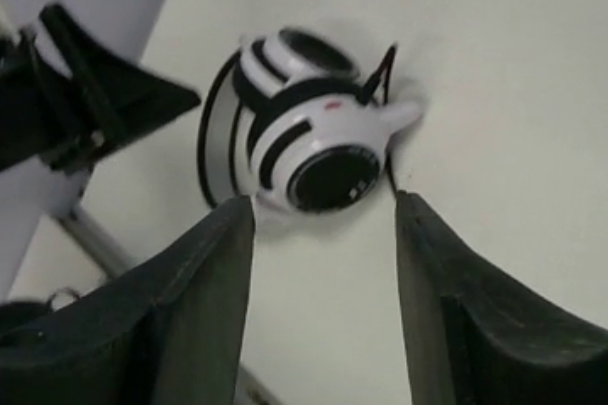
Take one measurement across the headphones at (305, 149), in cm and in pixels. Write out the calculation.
True span ≈ 12.5 cm
Edges: (295, 212), (323, 42)
Span in the image = √((323 − 295)² + (212 − 42)²) = 172 px
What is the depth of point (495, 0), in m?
0.461
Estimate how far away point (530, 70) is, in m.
0.427
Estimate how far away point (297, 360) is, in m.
0.490
